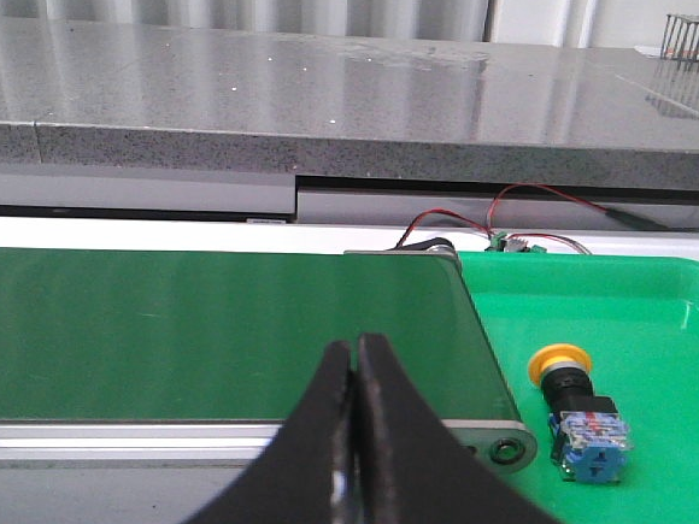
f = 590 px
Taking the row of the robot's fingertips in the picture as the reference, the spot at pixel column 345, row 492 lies below it.
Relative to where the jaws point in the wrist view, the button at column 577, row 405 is 14 cm down.
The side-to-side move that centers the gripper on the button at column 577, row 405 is 12 cm right.
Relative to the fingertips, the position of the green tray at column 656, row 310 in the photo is higher.
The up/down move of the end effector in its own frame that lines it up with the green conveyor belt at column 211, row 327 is 9 cm down.
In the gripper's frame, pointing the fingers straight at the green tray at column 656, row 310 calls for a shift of 23 cm right and 16 cm down.
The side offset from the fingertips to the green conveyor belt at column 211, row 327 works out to 8 cm left.
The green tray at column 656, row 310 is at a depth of 47 cm.
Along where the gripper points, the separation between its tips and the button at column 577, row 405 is 18 cm.
